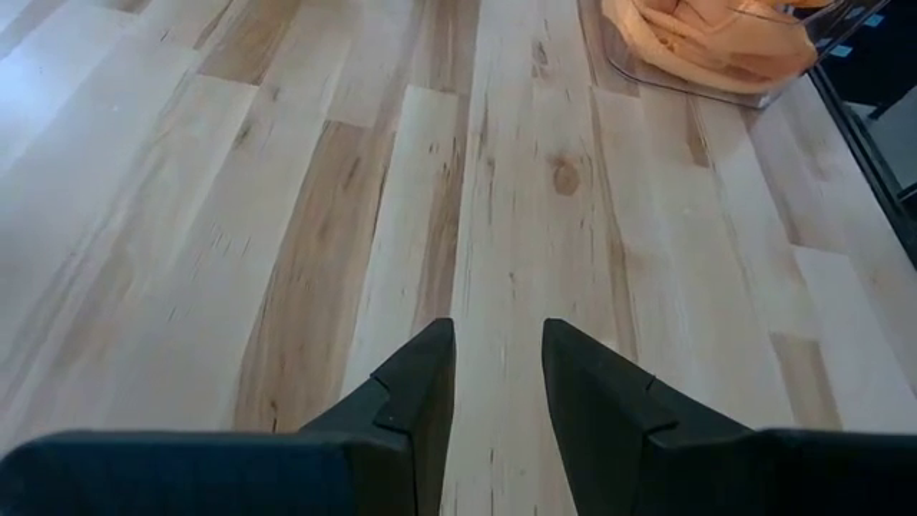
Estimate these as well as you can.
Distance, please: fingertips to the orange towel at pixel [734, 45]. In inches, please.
~13.9 inches

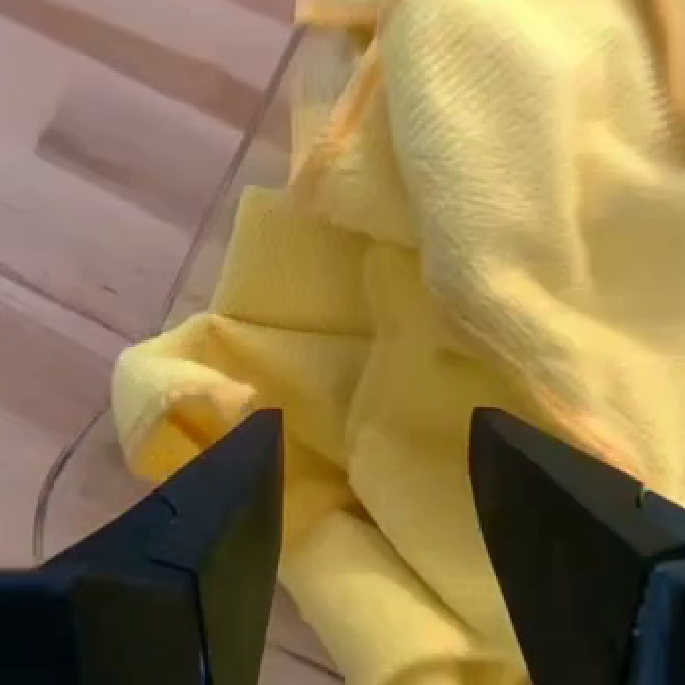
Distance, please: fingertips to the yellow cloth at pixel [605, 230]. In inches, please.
~2.5 inches

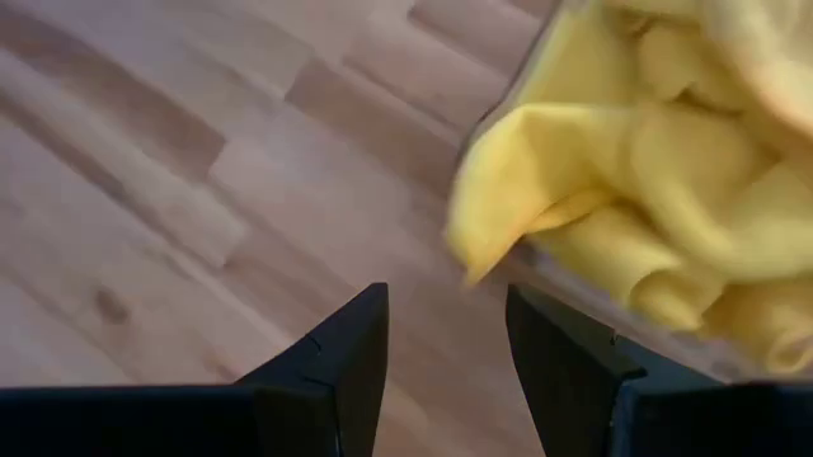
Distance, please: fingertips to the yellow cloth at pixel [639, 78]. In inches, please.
~5.1 inches

